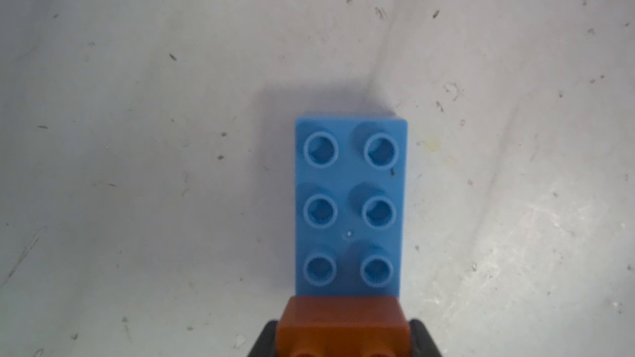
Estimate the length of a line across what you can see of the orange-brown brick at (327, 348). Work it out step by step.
Real span ≈ 3.1 cm
Edge pixels: (275, 348), (409, 348)
Apparent span = 409 − 275 = 134 px
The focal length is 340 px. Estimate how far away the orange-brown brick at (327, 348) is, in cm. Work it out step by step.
Depth = focal length × real span ÷ apparent span = 340 × 3.1 ÷ 134 = 7.9 cm
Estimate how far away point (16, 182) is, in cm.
11.7
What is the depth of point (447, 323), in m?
0.124
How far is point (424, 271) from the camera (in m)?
0.121
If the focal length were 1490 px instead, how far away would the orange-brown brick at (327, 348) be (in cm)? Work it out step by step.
Depth = focal length × real span ÷ apparent span = 1490 × 3.1 ÷ 134 = 34.5 cm
